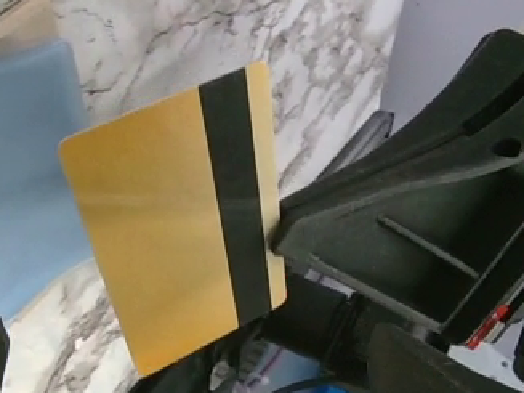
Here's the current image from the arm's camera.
Q1. Distance of the tan-gold credit card from the lens, in inches? Round it.
A1. 6

